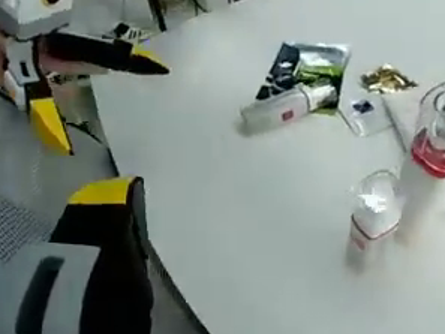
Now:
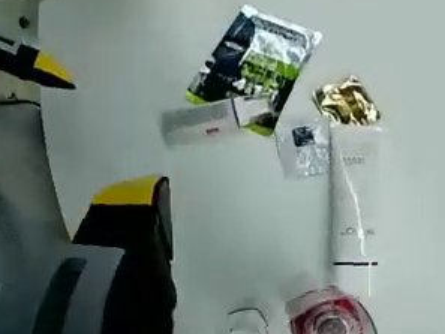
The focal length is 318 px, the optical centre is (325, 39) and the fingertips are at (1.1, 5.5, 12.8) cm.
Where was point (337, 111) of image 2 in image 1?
[383, 86]
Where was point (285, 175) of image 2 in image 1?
[357, 135]
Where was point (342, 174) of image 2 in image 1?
[404, 124]
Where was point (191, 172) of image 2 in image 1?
[273, 151]
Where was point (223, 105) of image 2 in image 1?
[293, 91]
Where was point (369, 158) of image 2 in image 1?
[421, 108]
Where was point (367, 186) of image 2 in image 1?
[427, 126]
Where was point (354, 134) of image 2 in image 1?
[402, 97]
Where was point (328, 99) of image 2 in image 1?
[373, 81]
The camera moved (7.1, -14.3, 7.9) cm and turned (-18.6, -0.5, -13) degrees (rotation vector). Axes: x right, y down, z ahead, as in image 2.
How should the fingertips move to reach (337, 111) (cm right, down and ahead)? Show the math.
Match in image 1: (383, 86)
Lens distortion: small
With the camera's turn undone = (383, 86) rotated by (18.6, 0.5, 13) degrees = (385, -5)
Disparity in y = -5 - 111 = -116 px
Pixels from centre = -5 - 39 = -44 px
Depth = (focal length × move down - pixels from centre × move ahead) / disparity = (318 × (-14.3) - (-44) × 7.9) / (-116) = (-4547.4 - (-347.6)) / (-116) = -4199.8 / (-116) = 36.2 cm
Right of the camera ≈ 1.4 cm
Down from the camera ≈ 8.4 cm
From the fingertips = (right, down, depth) - fingertips = (1.4, 8.4, 36.2) - (1.1, 5.5, 12.8) = (0.3, 2.9, 23.4) cm
Between the fingers? no
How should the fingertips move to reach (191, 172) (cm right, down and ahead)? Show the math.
Match in image 1: (273, 151)
Lens distortion: too large to triangulate
Depth by eye ≈ 29.4 cm
Right of the camera ≈ -14.3 cm
Down from the camera ≈ 14.2 cm
From the fingertips = (right, down, depth) - fingertips = (-14.3, 14.2, 29.4) - (1.1, 5.5, 12.8) = (-15.4, 8.7, 16.6) cm
Between the fingers? no
